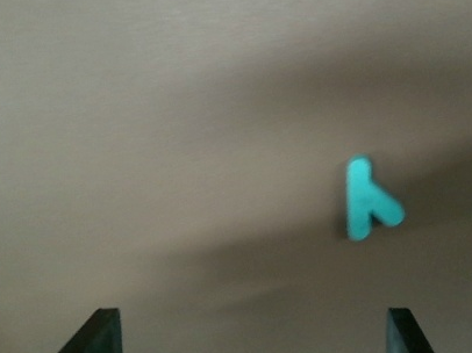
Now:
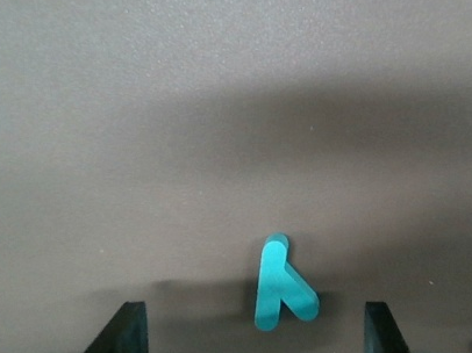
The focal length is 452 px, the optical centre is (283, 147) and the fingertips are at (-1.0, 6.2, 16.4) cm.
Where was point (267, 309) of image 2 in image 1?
[358, 220]
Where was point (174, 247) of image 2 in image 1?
[259, 187]
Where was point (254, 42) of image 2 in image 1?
out of view
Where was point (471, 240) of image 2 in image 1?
out of view
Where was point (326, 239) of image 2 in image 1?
[402, 152]
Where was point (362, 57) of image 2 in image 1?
out of view
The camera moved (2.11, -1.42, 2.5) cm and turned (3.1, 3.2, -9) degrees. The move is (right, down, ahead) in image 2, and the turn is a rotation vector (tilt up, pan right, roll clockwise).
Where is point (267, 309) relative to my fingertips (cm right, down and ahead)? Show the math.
Match in image 1: (358, 220)
Lens distortion: small
Without the rotation = (358, 220) rotated by (-3.1, -3.2, 9) degrees = (319, 254)
Shift in y = 254 - 309 = -55 px
Pixels from centre = 254 - 147 = 107 px
Depth = (focal length * move down - pixels from centre * move ahead) / shift = (452 * (-1.42) - 107 * 2.5) / (-55) = (-641.84 - 267.5) / (-55) = -909.34 / (-55) = 16.5 cm
Right of the camera = (x - centre x) * depth / focal length = (267 - 283) * 16.5 / 452 = -0.6 cm
Down from the camera = (y - centre y) * depth / focal length = (309 - 147) * 16.5 / 452 = 5.9 cm
From the fingertips = (right, down, depth) - fingertips = (-0.6, 5.9, 16.5) - (-1.0, 6.2, 16.4) = (0.4, -0.3, 0.1) cm
If I closed now, would that point be between the fingertips? yes
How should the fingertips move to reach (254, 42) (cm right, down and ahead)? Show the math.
Match in image 1: out of view, so can't triangulate
Depth ~ 15.2 cm
Right of the camera = (x - centre x) * depth / focal length = (254 - 283) * 15.2 / 452 = -1.0 cm
Down from the camera = (y - centre y) * depth / focal length = (42 - 147) * 15.2 / 452 = -3.5 cm
From the fingertips = (right, down, depth) - fingertips = (-1.0, -3.5, 15.2) - (-1.0, 6.2, 16.4) = (0.0, -9.7, -1.2) cm
If I closed now, would that point be between the fingertips? no
